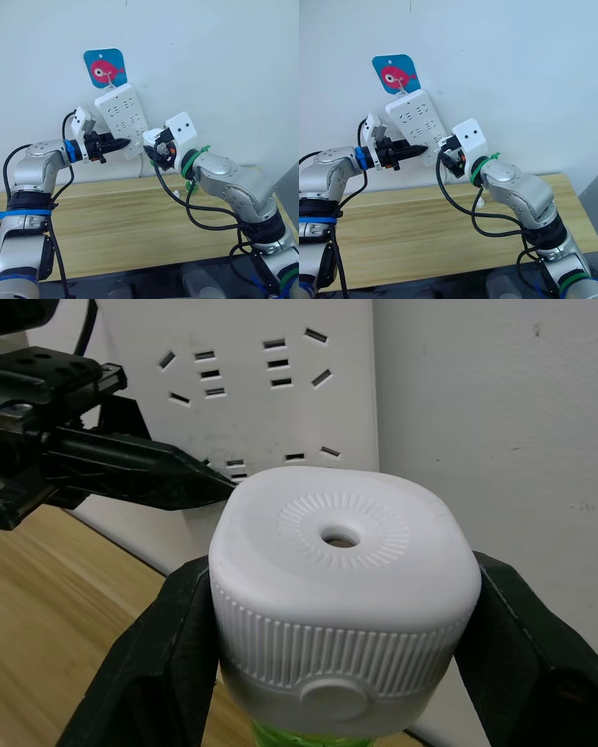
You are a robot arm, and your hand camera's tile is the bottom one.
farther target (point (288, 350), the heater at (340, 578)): point (288, 350)
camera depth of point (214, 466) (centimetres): 14.6
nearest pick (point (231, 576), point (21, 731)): point (231, 576)
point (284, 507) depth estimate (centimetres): 8.9
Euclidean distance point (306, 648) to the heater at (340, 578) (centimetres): 1.4
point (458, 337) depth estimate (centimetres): 14.0
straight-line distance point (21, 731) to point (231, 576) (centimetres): 36.6
